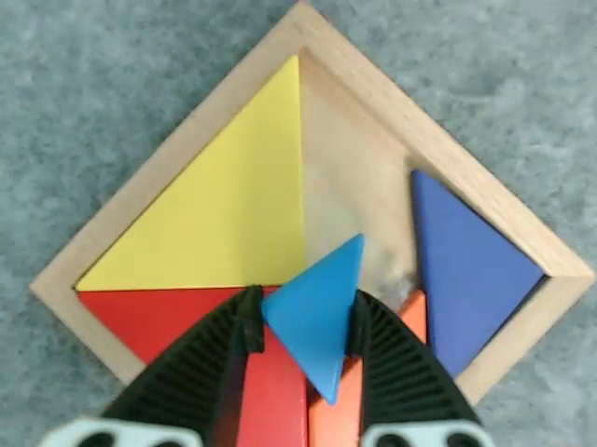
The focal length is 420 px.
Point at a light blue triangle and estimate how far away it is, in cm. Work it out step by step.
Location: (308, 311)
Endpoints: (262, 304), (349, 320)
Size in pixels = √((349 − 262)² + (320 − 304)²) = 88 px
Actual size ≈ 2.4 cm
Depth = focal length × actual size / size in pixels = 420 × 2.4 / 88 = 11.5 cm
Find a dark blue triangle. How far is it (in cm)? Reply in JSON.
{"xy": [478, 277], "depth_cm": 12.3}
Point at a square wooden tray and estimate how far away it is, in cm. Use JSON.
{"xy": [367, 134], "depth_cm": 13.1}
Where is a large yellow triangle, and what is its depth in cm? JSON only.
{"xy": [222, 227], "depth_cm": 12.4}
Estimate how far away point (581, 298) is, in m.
0.130
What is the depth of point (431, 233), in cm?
12.4
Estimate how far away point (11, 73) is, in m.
0.137
